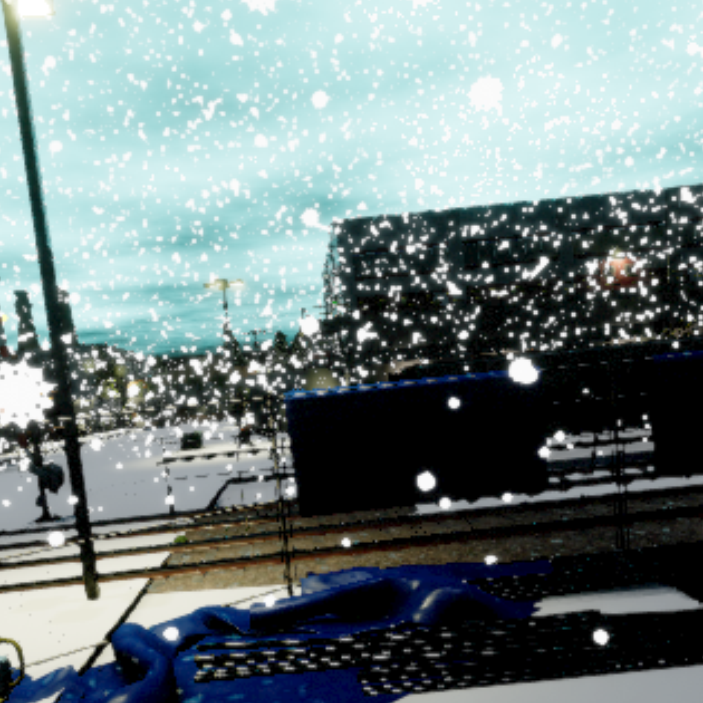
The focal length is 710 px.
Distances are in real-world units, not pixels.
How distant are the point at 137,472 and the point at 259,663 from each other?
1208 inches

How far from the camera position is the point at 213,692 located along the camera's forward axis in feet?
23.3

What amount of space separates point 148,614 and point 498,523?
724 cm

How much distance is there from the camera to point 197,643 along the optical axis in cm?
876

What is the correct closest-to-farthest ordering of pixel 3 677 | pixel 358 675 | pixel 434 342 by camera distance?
1. pixel 3 677
2. pixel 358 675
3. pixel 434 342

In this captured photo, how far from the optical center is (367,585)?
29.6ft

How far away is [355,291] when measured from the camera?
176 feet

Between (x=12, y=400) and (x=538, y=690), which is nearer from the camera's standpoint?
(x=12, y=400)

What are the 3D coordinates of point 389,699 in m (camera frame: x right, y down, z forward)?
(0.38, 3.51, 6.70)

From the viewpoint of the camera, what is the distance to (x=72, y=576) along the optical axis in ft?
39.9

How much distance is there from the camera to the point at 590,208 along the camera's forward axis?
55.3 metres

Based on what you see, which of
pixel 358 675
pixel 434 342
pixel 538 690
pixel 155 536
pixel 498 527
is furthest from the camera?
pixel 434 342

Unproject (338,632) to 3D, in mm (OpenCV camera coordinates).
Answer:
(-177, 3521, 8422)

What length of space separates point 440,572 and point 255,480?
17.4 meters

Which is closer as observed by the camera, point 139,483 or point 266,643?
point 266,643

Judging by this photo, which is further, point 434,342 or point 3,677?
point 434,342

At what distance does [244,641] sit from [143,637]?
1.24 m

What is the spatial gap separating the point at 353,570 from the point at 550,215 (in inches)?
1915

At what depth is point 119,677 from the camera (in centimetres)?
757

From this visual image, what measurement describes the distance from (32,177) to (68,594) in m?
6.74

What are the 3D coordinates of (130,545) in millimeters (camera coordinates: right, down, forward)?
(-4999, 4410, 15326)

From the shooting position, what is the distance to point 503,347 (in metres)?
52.8

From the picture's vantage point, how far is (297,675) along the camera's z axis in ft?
24.3
